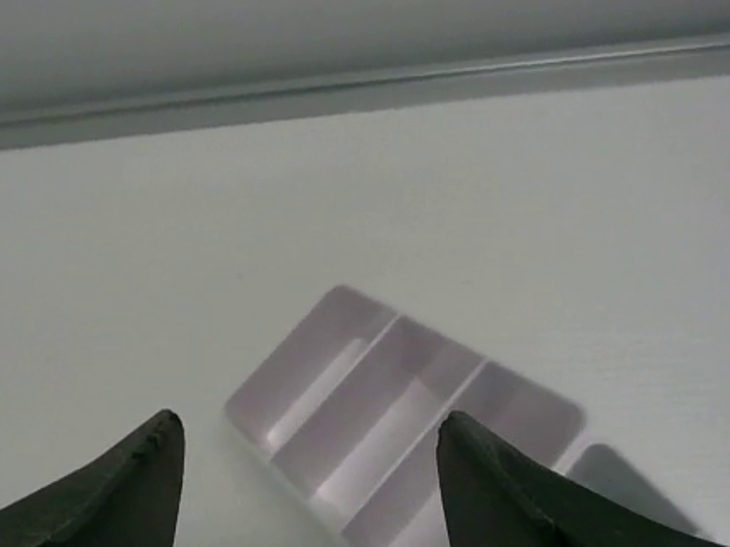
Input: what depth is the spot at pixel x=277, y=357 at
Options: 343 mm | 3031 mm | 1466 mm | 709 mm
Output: 343 mm
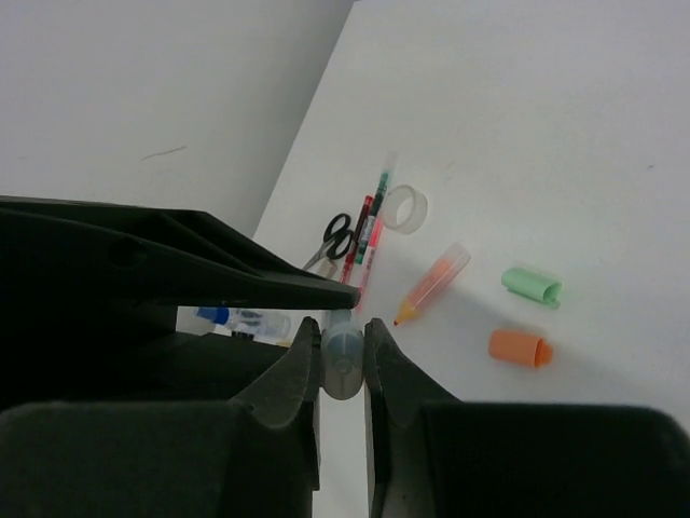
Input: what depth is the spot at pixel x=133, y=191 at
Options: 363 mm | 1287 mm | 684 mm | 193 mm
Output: 684 mm
